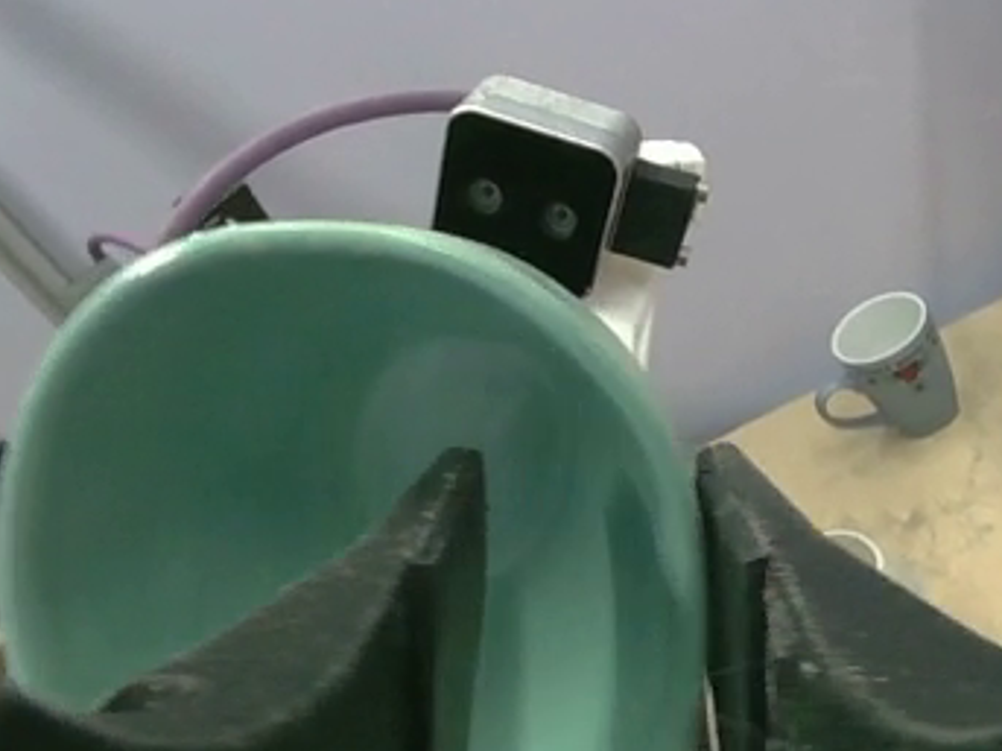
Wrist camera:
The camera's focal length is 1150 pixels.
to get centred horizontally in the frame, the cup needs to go left.
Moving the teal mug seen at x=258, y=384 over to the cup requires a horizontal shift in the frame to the right.
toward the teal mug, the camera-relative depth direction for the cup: closer
